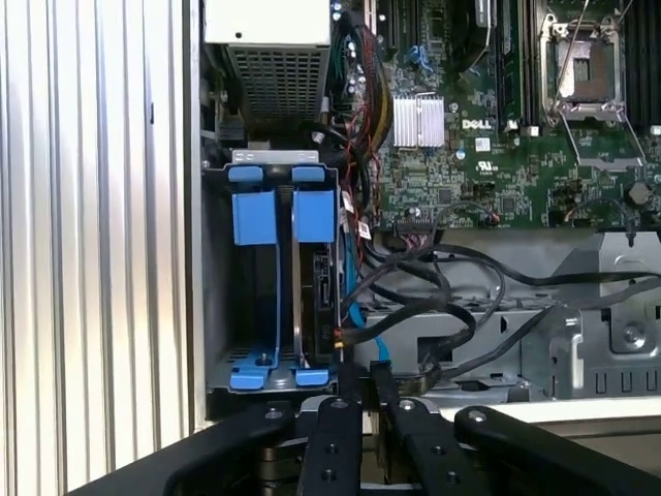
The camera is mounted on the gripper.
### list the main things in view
green circuit board, cables, blue-tabbed drive bay, metal chassis, ridged metal panel, black gripper

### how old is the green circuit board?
Can't tell its age from a photo.

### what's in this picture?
A top-down view into an open computer chassis with a green circuit board, dark cables and a drive bay with blue tabs, with a black gripper reaching in from the bottom.

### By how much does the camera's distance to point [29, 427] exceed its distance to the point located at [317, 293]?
4.7 inches

